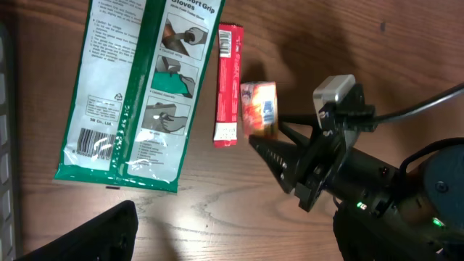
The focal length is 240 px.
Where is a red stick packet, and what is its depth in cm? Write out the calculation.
Pixel: (230, 31)
Endpoints: (225, 145), (231, 24)
Size in the image = √((231 − 225)² + (145 − 24)²) = 121 px
Real size ≈ 15.6 cm
Distance = focal length × real size ÷ size in the image = 240 × 15.6 ÷ 121 = 30.9 cm
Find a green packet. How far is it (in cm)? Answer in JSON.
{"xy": [147, 46], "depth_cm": 26.0}
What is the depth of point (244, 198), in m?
0.356
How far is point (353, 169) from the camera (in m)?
0.229
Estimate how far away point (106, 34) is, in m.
0.248
